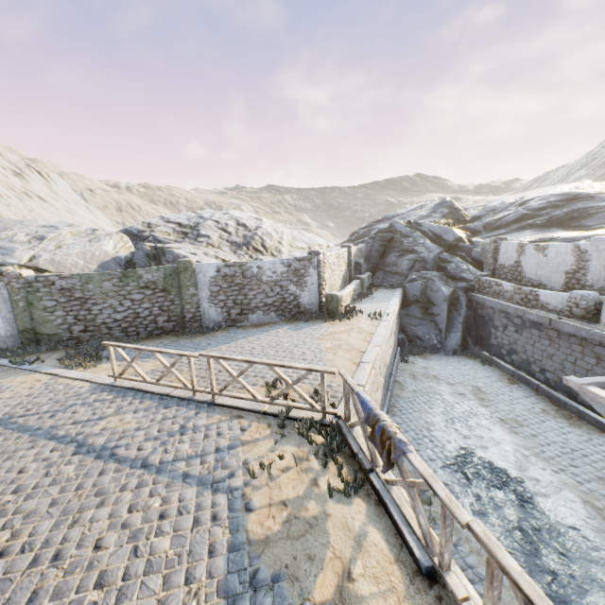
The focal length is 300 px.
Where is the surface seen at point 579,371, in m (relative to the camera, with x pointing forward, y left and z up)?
(11.61, -10.61, -2.67)

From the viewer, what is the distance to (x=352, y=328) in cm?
1278

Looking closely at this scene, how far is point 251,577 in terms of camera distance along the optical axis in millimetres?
3590

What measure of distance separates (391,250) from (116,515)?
21.3m

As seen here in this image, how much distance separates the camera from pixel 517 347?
48.0 ft

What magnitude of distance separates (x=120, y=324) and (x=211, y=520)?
431 inches

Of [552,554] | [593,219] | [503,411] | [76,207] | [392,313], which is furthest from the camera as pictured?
[76,207]

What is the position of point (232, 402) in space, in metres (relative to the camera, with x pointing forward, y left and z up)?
(7.39, 1.72, -2.44)

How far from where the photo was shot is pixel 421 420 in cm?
1173

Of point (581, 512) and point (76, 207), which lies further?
point (76, 207)

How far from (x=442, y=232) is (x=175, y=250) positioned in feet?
57.8

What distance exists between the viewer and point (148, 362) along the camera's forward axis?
10.3m

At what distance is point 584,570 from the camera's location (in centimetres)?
638

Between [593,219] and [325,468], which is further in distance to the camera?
[593,219]

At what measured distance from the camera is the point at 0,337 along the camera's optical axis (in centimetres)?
1196

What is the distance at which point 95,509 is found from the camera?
463cm

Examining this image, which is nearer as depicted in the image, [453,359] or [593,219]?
[453,359]

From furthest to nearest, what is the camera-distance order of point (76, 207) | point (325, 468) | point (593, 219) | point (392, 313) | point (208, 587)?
1. point (76, 207)
2. point (593, 219)
3. point (392, 313)
4. point (325, 468)
5. point (208, 587)

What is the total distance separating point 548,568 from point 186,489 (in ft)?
25.4

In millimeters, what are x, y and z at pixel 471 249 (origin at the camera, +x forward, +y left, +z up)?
(20062, -11191, 3542)

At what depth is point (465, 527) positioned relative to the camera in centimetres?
291

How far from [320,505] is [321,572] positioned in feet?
3.01

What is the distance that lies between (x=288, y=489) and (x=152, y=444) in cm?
306
